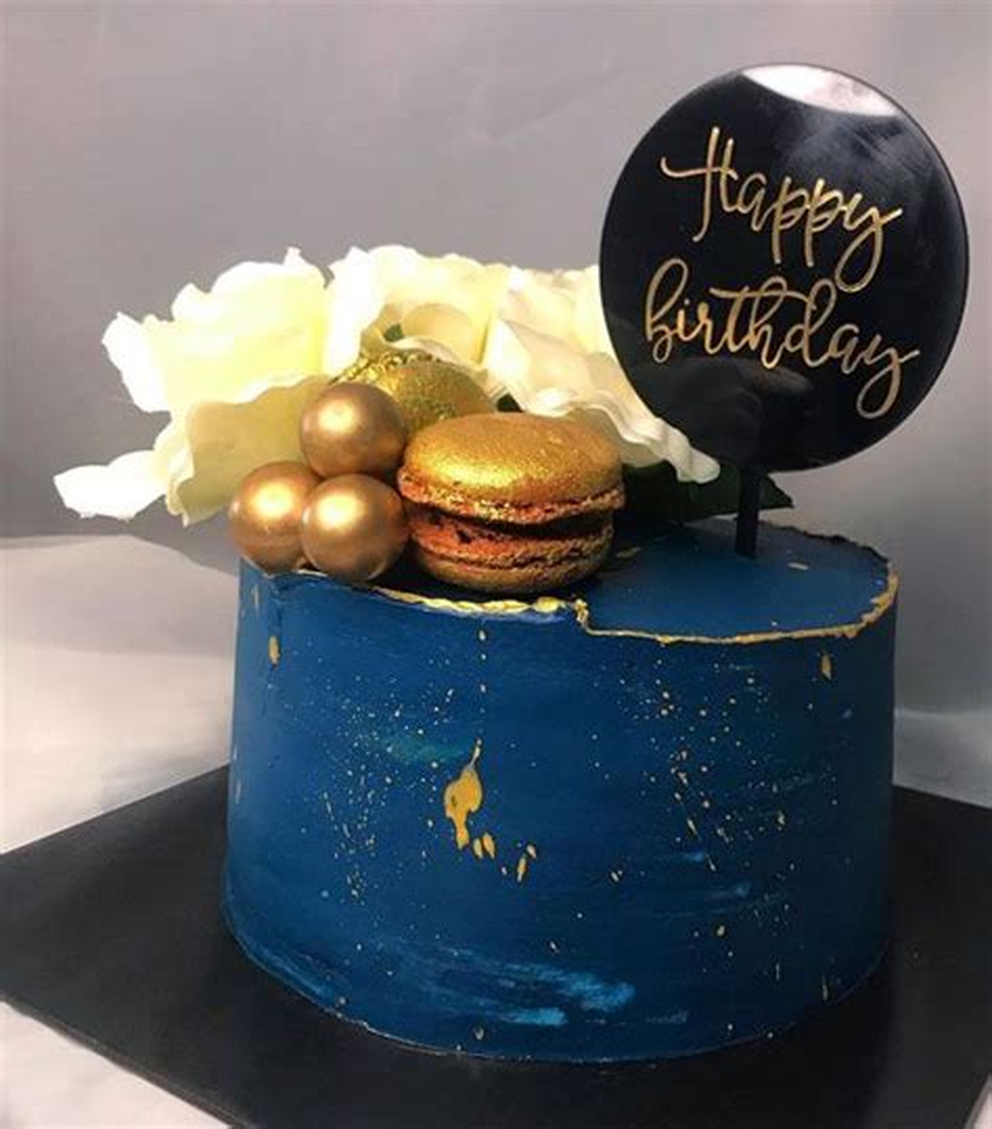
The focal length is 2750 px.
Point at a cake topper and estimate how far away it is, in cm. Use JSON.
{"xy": [785, 271], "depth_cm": 63.7}
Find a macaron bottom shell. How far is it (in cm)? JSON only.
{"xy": [509, 551], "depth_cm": 60.7}
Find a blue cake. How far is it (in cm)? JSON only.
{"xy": [570, 797], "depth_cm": 61.1}
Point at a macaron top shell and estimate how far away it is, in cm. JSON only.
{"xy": [511, 468], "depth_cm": 60.6}
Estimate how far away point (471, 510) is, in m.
0.60
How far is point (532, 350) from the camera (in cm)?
65.5
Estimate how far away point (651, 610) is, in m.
0.62
